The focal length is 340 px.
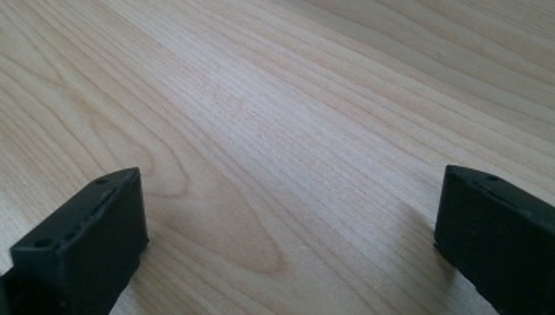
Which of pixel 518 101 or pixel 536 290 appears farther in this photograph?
pixel 518 101

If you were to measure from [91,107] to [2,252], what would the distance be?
0.171 feet

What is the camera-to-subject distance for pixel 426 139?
11.6 cm

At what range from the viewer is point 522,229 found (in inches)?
2.54

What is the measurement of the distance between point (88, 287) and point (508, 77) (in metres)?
0.150

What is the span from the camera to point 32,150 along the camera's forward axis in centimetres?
10.7

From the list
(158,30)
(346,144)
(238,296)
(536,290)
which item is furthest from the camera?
(158,30)

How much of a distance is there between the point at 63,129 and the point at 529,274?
0.131 m

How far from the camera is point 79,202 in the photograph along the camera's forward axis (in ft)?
0.218

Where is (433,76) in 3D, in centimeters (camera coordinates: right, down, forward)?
(5.8, -3.0, 13.0)

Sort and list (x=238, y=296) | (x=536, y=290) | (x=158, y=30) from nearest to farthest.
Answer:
(x=536, y=290) < (x=238, y=296) < (x=158, y=30)

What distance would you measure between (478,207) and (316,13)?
103 mm

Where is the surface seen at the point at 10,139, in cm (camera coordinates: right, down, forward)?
(-8.9, -0.6, 10.9)

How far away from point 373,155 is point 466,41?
0.069m

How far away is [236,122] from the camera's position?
11.6cm

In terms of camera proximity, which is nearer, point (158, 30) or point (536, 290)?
point (536, 290)

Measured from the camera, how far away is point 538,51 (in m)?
0.139

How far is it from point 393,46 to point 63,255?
13.1 centimetres

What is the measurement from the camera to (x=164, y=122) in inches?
4.53

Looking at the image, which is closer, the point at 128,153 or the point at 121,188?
the point at 121,188

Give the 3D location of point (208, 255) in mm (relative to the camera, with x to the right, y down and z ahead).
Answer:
(-19, 27, 94)

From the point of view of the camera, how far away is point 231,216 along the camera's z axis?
0.329ft

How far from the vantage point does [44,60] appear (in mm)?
126
